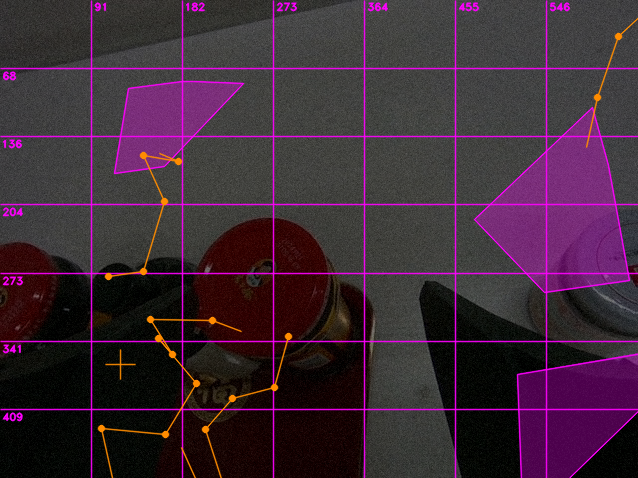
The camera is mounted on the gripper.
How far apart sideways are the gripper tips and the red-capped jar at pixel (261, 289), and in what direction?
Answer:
Best guess: 2.1 cm to the left.
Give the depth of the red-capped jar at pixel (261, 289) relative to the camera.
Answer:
17.5 cm from the camera.
